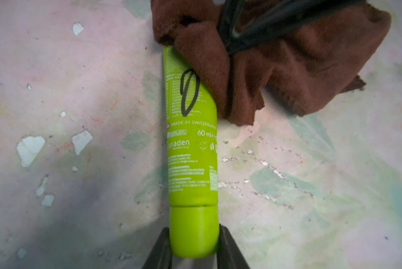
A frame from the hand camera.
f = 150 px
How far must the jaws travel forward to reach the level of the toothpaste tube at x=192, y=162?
0.3 in
